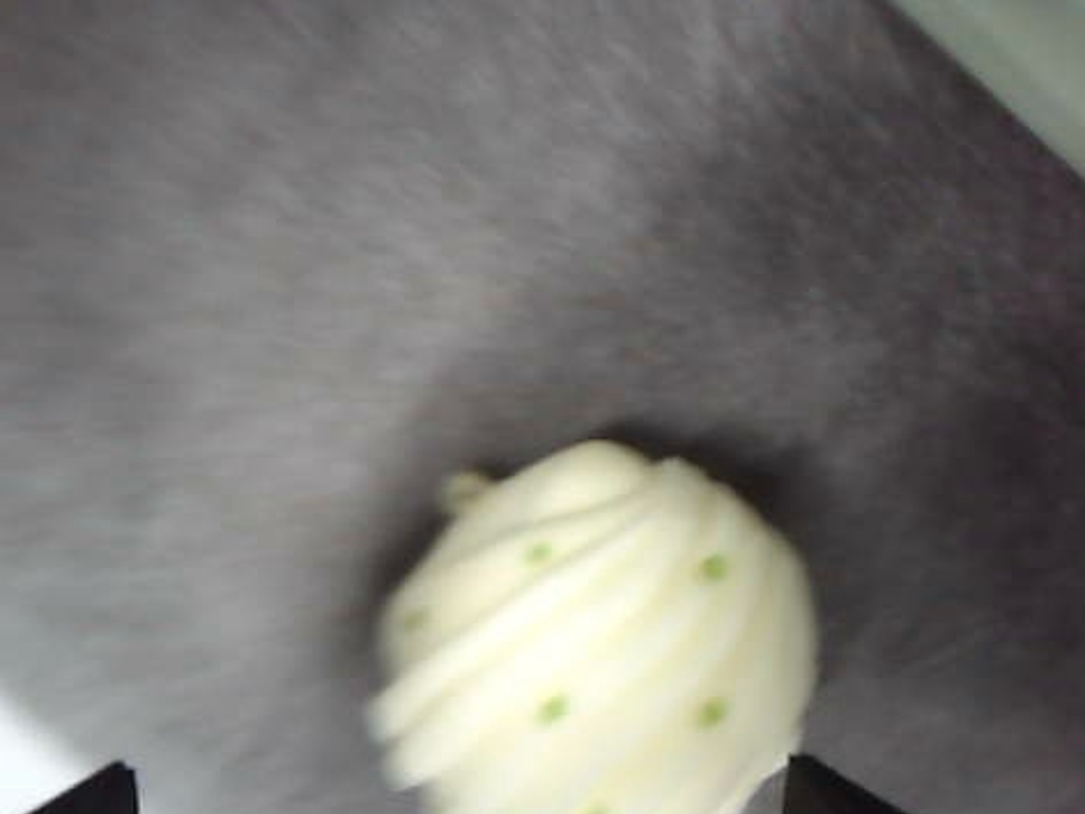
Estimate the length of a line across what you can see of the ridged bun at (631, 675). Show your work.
Physical size ~ 5.5 cm
Opposite edges: (385, 614), (800, 718)
Apparent size = sqrt((800 - 385)**2 + (718 - 614)**2) = 428 px
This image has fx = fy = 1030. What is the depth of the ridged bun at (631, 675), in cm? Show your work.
Depth = focal length * physical size / apparent size = 1030 * 5.5 / 428 = 13.2 cm
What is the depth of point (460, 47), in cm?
13.7
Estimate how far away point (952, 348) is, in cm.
13.8
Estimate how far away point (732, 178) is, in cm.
13.7
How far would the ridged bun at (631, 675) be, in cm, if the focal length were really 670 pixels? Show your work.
Depth = focal length * physical size / apparent size = 670 * 5.5 / 428 = 8.6 cm
